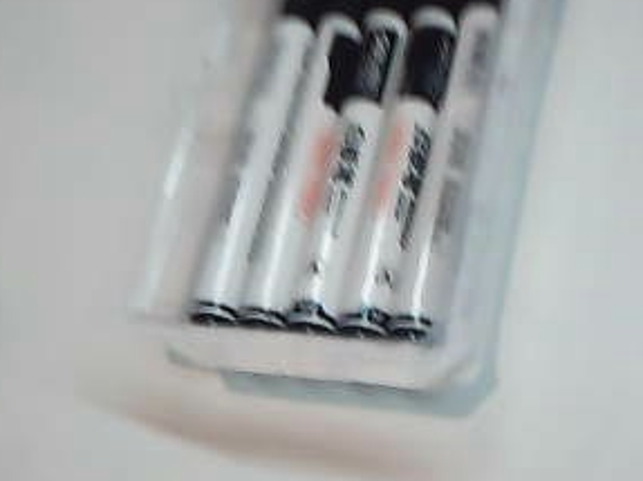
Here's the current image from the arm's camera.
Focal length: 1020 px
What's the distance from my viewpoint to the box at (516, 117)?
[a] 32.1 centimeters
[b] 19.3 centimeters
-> [a]
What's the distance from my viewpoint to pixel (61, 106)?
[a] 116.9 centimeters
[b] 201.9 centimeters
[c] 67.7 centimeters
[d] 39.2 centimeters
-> [d]
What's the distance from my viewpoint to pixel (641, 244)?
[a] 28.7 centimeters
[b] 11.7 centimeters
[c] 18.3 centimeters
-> [a]
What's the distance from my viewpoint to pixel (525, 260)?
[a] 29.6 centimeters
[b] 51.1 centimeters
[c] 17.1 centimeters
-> [a]
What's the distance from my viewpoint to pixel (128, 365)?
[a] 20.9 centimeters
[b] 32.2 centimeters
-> [b]
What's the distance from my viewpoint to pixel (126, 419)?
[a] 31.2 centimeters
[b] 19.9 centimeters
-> [a]
